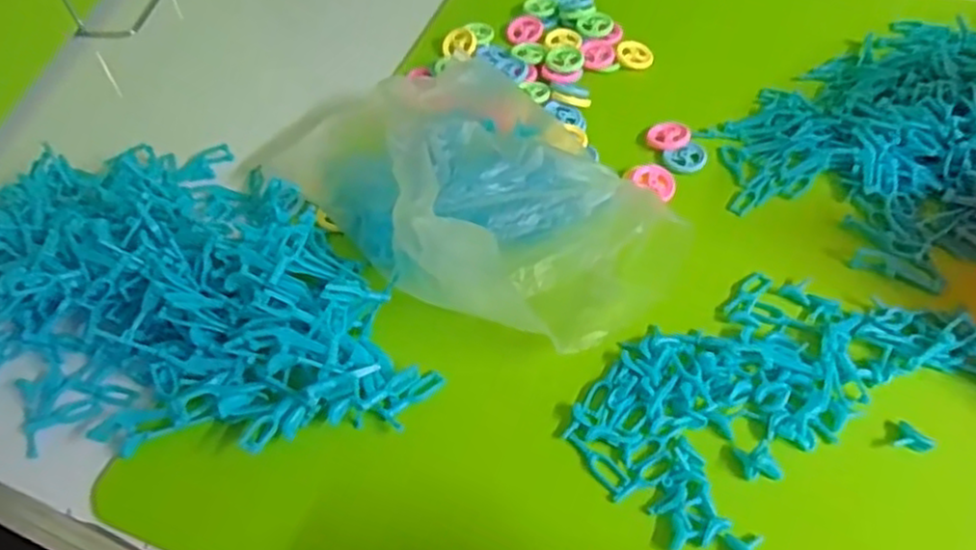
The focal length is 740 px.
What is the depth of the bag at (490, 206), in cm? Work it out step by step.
Edges: (320, 104), (642, 314)
Actual span ≈ 24.3 cm
Apparent span = √((642 - 320)² + (314 - 104)²) = 384 px
Distance = focal length · actual span / apparent span = 740 · 24.3 / 384 = 46.8 cm
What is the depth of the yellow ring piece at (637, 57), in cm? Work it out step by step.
Edges: (616, 55), (653, 55)
Actual span ≈ 2.9 cm
Apparent span = 653 - 616 = 37 px
Distance = focal length · actual span / apparent span = 740 · 2.9 / 37 = 58.0 cm
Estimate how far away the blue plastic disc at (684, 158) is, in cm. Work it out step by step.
Edges: (664, 166), (706, 152)
Actual span ≈ 3.1 cm
Apparent span = √((706 - 664)² + (166 - 152)²) = 44 px
Distance = focal length · actual span / apparent span = 740 · 3.1 / 44 = 52.1 cm
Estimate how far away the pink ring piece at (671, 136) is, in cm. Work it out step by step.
Edges: (644, 136), (691, 134)
Actual span ≈ 3.3 cm
Apparent span = √((691 - 644)² + (136 - 134)²) = 47 px
Distance = focal length · actual span / apparent span = 740 · 3.3 / 47 = 52.0 cm
